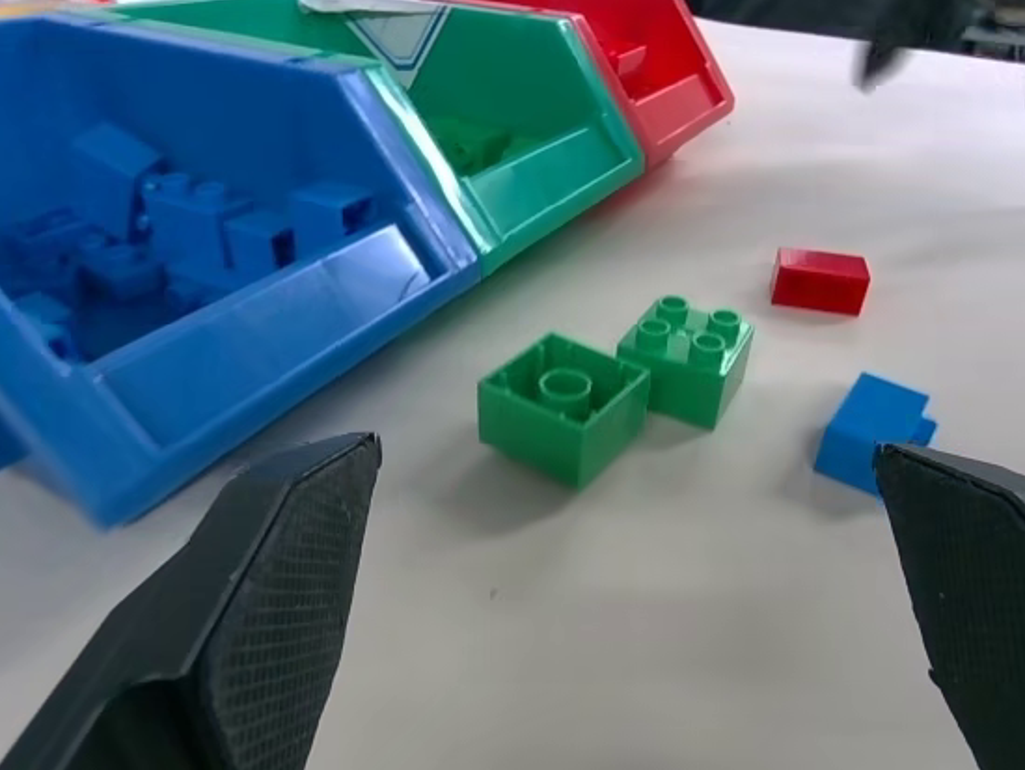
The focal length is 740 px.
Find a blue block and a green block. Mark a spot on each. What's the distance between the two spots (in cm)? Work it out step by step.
Blue block: at (112, 161), depth ≈ 23.7 cm
Green block: at (563, 409), depth ≈ 18.2 cm
Offset across the image ≈ 16.9 cm
Depth offset = 23.7 - 18.2 = 5.5 cm
Distance = √(offset across the image² + depth offset²) = √(16.9² + 5.5²) = 17.8 cm
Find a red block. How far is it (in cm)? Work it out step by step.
Location: (824, 282)
Opposite edges: (774, 274), (866, 287)
Apparent size = √((866 - 774)² + (287 - 274)²) = 93 px
True size ≈ 3.2 cm
Distance from the camera = focal length × true size / apparent size = 740 × 3.2 / 93 = 25.5 cm
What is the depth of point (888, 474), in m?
0.100
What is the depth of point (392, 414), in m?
0.204
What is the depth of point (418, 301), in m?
0.197
